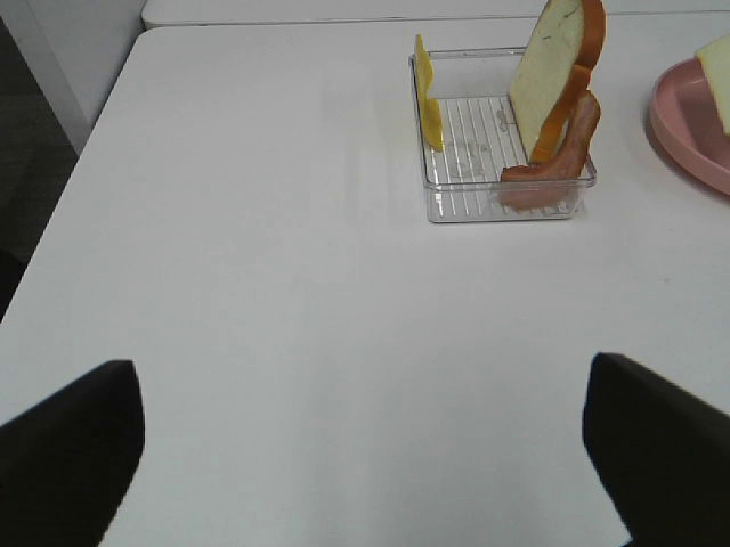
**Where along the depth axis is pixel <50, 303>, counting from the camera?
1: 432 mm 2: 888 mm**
1

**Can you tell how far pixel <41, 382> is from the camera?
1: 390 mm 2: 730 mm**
1

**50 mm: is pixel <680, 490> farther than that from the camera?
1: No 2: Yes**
2

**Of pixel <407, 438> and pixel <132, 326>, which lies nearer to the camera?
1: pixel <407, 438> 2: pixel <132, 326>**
1

